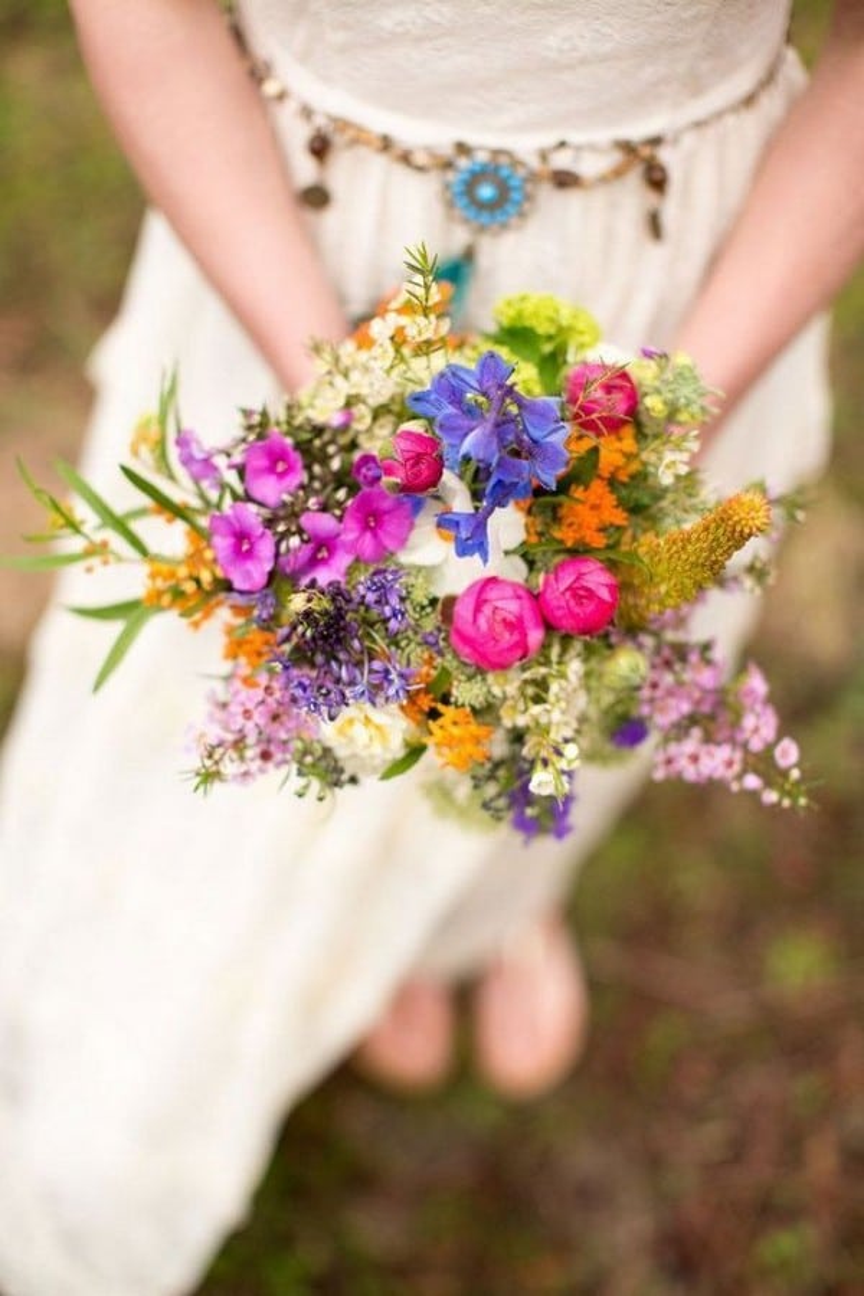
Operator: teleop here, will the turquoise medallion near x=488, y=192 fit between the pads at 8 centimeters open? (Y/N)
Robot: Y
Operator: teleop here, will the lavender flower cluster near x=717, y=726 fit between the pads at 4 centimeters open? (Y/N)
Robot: N
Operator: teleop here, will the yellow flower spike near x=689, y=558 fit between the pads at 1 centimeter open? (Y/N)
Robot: N
